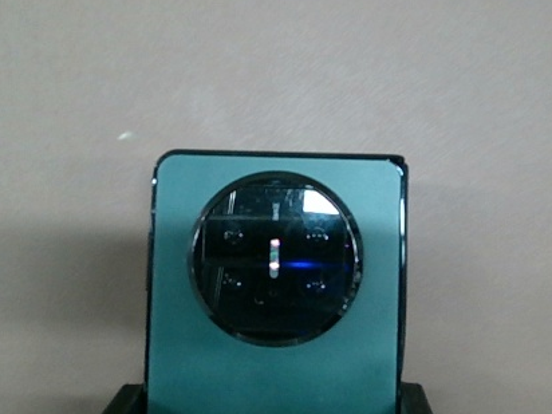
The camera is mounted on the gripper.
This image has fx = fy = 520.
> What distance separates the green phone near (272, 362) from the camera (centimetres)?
13.5 centimetres
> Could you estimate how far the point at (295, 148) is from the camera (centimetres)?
17.7 centimetres
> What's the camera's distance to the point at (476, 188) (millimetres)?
180 millimetres
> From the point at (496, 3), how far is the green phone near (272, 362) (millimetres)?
143 millimetres
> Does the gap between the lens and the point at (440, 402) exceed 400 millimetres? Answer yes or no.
no
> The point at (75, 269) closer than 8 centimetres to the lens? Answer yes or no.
no
